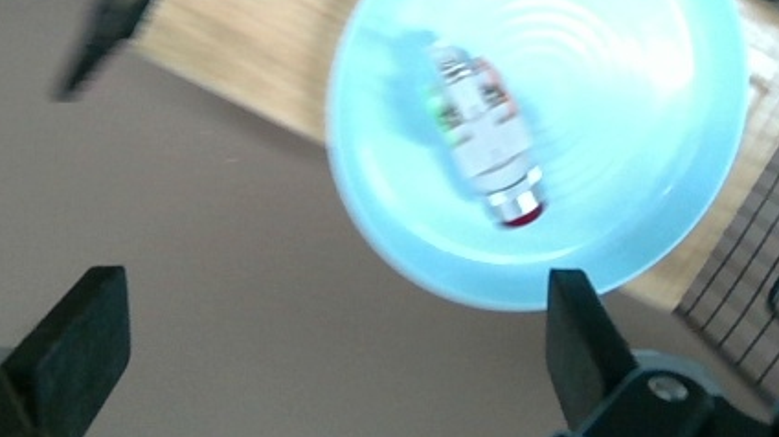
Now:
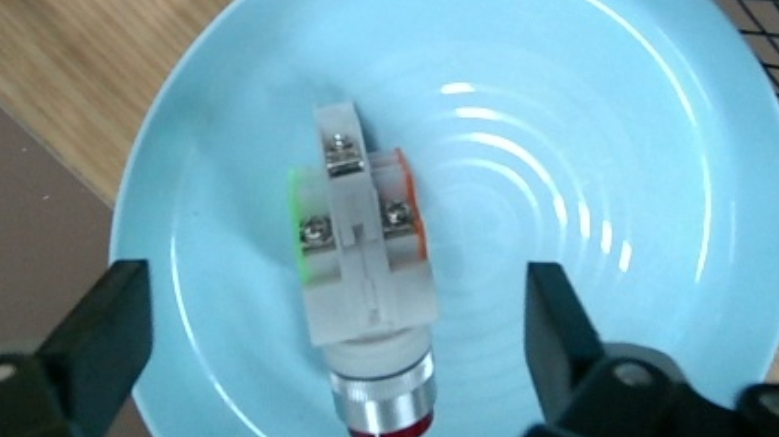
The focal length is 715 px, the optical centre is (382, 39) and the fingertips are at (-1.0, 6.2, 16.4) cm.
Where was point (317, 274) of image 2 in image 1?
[456, 140]
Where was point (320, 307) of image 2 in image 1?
[464, 156]
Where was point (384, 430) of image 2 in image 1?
[519, 215]
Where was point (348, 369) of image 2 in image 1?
[488, 188]
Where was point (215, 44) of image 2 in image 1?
[358, 29]
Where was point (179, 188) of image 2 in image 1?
[360, 118]
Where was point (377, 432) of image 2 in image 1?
[515, 218]
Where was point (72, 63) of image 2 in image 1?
[271, 65]
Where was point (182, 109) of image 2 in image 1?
[349, 72]
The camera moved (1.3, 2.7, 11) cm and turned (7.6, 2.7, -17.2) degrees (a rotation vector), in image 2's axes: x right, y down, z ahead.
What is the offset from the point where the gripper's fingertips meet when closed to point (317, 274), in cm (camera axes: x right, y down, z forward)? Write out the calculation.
Same point in image 1: (456, 140)
Lens distortion: small
Corrected for the turn = (456, 140) rotated by (-7.6, -2.7, 17.2) degrees = (376, 250)
Parallax in x = 376 - 317 = 59 px
Pixels from centre = 376 - 382 = -6 px
Depth = (focal length * move right - pixels from centre * move ahead) / parallax = (715 * 1.3 - (-6) * 11) / 59 = (929.5 - (-66)) / 59 = 995.5 / 59 = 16.9 cm
Right of the camera = (x - centre x) * depth / focal length = (317 - 382) * 16.9 / 715 = -1.5 cm
Down from the camera = (y - centre y) * depth / focal length = (274 - 39) * 16.9 / 715 = 5.6 cm
Offset = (right, down, depth) - fingertips = (-1.5, 5.6, 16.9) - (-1.0, 6.2, 16.4) = (-0.5, -0.6, 0.5) cm
Would closing now pinch that exact spot? maybe
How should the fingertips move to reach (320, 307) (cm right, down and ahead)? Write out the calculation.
Same point in image 1: (464, 156)
Lens distortion: small
Corrected for the turn = (464, 156) rotated by (-7.6, -2.7, 17.2) degrees = (379, 269)
Parallax in x = 379 - 320 = 59 px
Pixels from centre = 379 - 382 = -3 px
Depth = (focal length * move right - pixels from centre * move ahead) / parallax = (715 * 1.3 - (-3) * 11) / 59 = (929.5 - (-33)) / 59 = 962.5 / 59 = 16.3 cm
Right of the camera = (x - centre x) * depth / focal length = (320 - 382) * 16.3 / 715 = -1.4 cm
Down from the camera = (y - centre y) * depth / focal length = (307 - 39) * 16.3 / 715 = 6.1 cm
Offset = (right, down, depth) - fingertips = (-1.4, 6.1, 16.3) - (-1.0, 6.2, 16.4) = (-0.4, -0.1, -0.1) cm
Would closing now pinch that exact spot? yes
